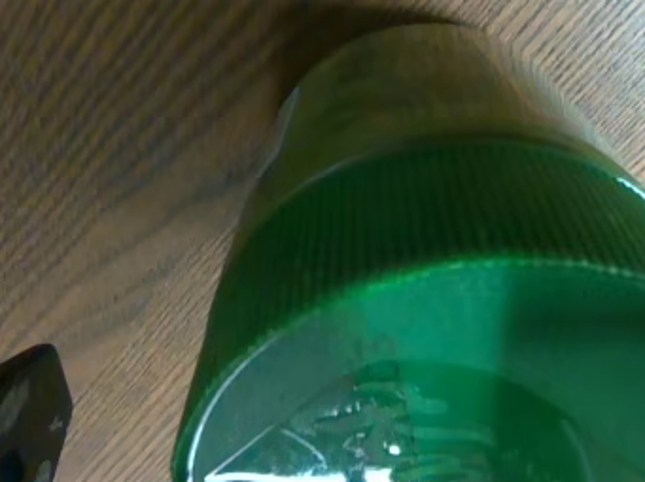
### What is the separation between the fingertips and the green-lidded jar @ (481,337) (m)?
0.045

